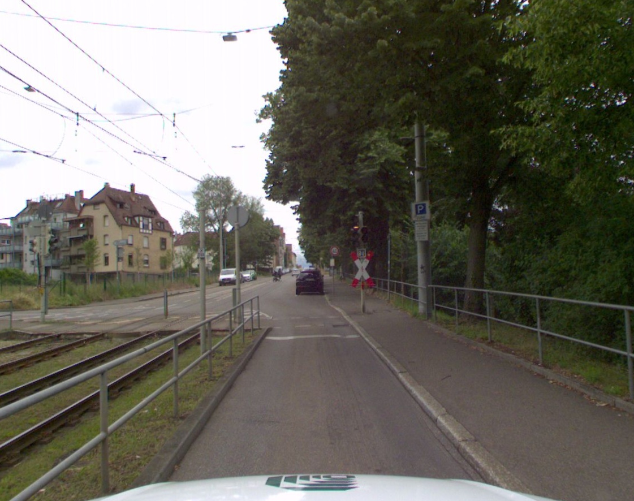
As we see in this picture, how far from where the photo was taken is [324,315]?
20133 millimetres

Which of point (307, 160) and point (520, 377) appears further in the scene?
point (307, 160)

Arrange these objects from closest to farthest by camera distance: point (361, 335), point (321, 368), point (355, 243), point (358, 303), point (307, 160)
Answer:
point (321, 368)
point (361, 335)
point (307, 160)
point (358, 303)
point (355, 243)

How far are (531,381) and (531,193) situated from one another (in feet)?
32.6

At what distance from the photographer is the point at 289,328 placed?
52.7 ft

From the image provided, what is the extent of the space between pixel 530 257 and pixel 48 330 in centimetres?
1483

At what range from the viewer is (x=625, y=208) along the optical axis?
338 inches

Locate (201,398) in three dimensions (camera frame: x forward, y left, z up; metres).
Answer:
(6.48, 1.39, -1.75)

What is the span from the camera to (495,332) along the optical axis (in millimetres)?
10740

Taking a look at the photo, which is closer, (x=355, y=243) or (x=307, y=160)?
(x=307, y=160)

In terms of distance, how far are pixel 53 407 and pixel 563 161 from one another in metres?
8.04

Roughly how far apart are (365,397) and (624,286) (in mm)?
3688

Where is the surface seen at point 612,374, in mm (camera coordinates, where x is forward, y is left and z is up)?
(6738, -3597, -1499)

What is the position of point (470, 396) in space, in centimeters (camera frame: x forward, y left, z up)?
(615, -172, -163)

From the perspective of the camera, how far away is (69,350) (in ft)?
46.0

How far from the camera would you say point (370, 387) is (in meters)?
7.23

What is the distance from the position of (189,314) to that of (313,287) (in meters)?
14.0

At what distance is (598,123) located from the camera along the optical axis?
6.79 meters

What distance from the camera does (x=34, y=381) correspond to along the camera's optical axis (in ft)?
34.0

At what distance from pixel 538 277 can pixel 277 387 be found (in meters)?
4.70

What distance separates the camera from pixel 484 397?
603 centimetres

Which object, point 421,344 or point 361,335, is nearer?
point 421,344

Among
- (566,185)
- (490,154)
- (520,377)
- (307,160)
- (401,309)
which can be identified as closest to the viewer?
(520,377)
